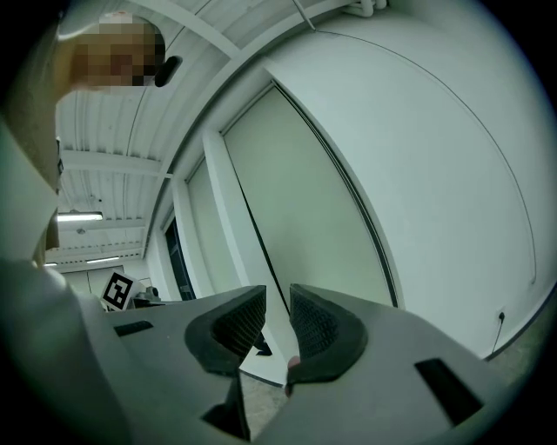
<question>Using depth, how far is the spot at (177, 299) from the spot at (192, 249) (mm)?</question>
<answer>1900 mm</answer>
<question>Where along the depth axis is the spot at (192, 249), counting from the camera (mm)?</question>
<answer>1394 mm</answer>
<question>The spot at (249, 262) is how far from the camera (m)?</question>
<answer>0.857 m</answer>
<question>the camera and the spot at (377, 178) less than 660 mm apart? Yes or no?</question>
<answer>yes</answer>
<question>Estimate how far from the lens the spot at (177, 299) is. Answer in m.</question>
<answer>2.163 m</answer>
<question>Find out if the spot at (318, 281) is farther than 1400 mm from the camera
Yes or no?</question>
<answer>no</answer>
